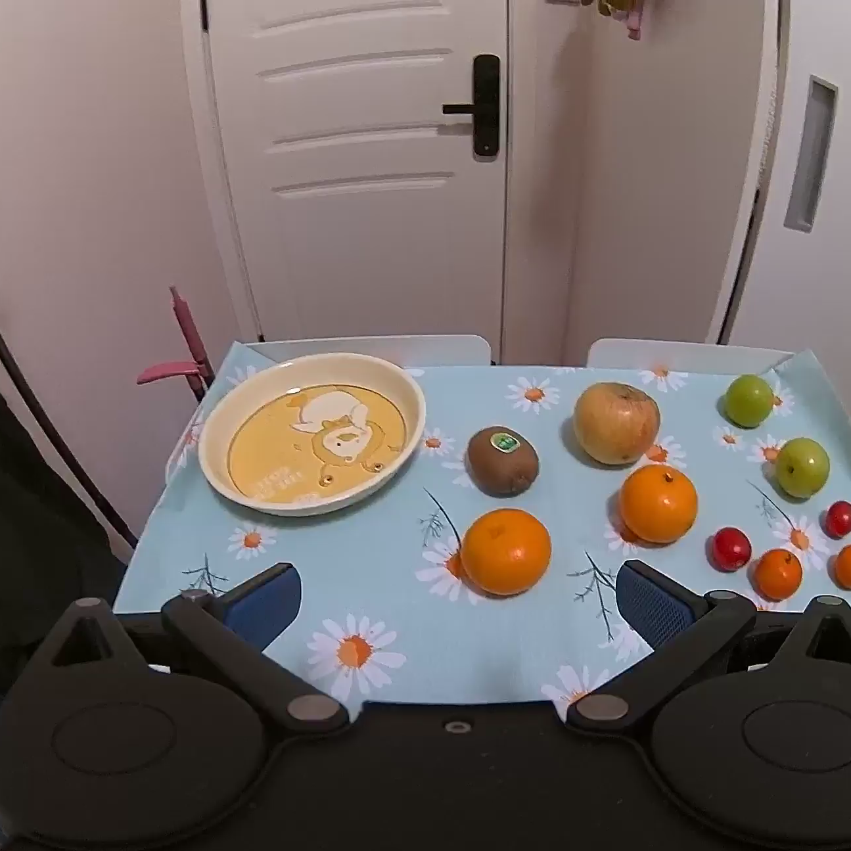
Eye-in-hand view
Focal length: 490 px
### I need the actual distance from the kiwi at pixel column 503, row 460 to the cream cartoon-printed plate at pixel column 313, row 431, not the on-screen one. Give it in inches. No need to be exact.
about 7 inches

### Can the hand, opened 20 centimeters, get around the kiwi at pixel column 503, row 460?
yes

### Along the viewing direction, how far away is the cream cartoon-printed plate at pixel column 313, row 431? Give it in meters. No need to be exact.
about 0.44 meters

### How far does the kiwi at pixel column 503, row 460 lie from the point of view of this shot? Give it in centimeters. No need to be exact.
about 37 centimeters

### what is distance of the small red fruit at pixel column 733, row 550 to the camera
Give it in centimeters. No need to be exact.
about 32 centimeters

